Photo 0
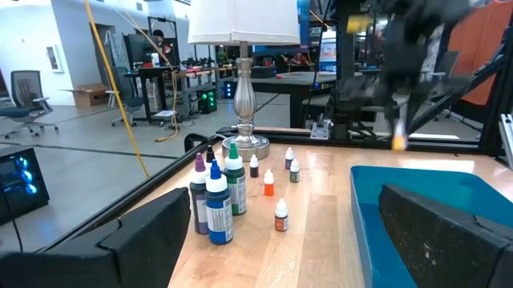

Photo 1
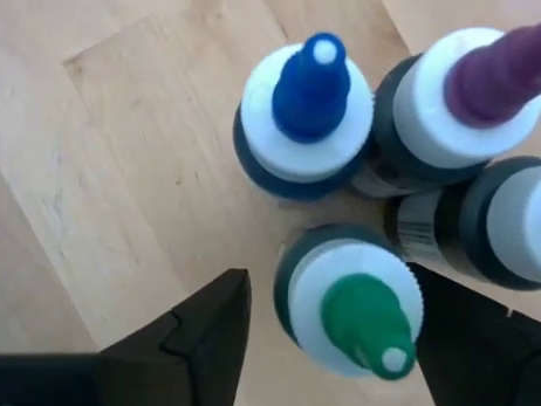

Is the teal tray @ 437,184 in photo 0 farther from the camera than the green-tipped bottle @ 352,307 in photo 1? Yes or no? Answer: yes
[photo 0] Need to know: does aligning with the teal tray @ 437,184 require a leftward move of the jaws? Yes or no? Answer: no
